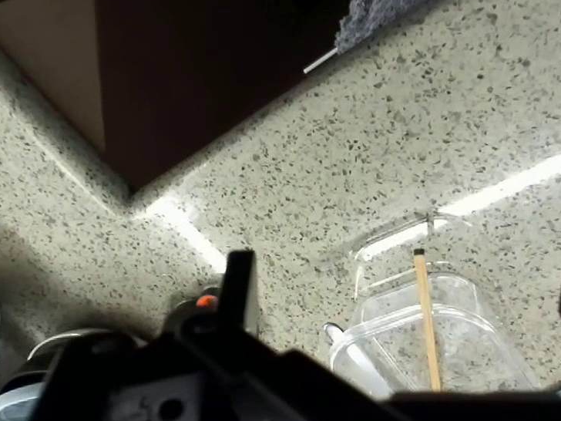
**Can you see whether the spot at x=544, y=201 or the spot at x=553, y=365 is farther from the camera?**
The spot at x=553, y=365.

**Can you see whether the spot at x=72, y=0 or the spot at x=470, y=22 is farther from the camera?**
The spot at x=72, y=0.

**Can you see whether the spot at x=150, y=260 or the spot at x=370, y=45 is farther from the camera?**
The spot at x=150, y=260.

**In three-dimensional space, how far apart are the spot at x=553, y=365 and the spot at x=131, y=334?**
About 37.4 cm.

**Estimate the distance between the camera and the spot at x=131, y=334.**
About 54.1 cm.

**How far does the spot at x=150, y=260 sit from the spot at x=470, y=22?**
About 30.9 cm.

